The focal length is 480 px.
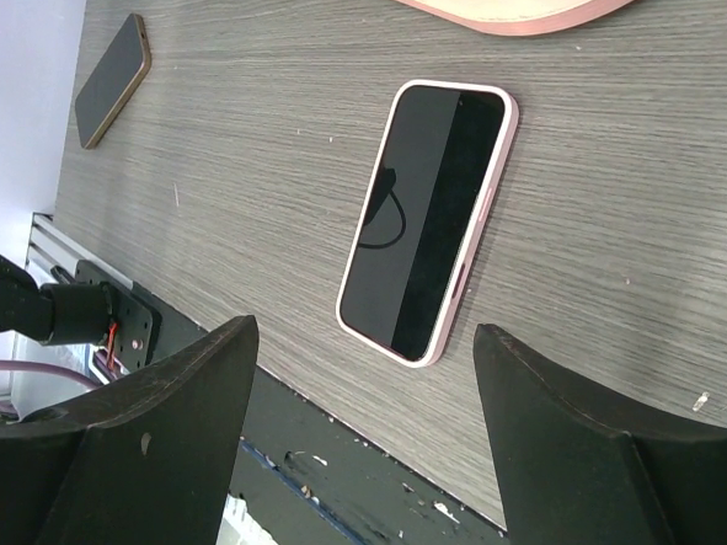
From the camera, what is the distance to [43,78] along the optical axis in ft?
2.152

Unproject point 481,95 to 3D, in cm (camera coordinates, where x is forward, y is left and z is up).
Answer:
(23.7, -5.9, 8.8)

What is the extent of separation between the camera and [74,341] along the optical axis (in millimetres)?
474

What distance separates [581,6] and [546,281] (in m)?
0.117

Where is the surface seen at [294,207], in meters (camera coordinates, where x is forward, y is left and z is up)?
(0.342, 0.049, 0.046)

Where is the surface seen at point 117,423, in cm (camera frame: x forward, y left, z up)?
(6.9, 3.5, -2.2)

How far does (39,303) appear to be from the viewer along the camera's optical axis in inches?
17.14

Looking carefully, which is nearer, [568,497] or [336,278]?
[568,497]

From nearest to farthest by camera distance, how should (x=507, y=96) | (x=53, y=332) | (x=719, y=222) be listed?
(x=719, y=222), (x=507, y=96), (x=53, y=332)

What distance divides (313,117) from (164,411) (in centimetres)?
28.2

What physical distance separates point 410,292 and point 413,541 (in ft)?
0.460

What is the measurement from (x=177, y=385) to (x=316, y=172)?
25.4 cm

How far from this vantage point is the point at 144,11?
1.665 feet

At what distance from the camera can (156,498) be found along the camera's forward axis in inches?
3.20

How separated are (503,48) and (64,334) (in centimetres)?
45.3

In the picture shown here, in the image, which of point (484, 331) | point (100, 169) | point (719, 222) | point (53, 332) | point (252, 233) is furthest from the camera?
point (100, 169)

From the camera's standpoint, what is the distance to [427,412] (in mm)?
265

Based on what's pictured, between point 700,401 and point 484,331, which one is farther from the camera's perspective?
point 700,401

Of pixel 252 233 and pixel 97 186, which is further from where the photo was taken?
pixel 97 186

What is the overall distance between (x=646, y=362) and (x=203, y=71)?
40.9 cm

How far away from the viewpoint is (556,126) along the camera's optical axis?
22.4 cm

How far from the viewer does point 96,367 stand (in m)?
0.546

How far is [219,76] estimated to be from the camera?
16.14 inches
